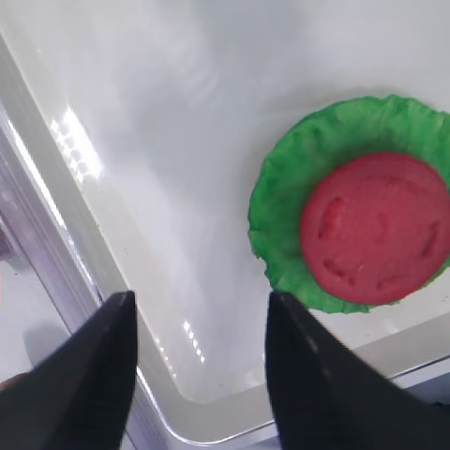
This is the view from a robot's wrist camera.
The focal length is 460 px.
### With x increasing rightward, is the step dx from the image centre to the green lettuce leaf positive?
yes

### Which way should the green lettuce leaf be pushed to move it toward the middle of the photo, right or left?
left

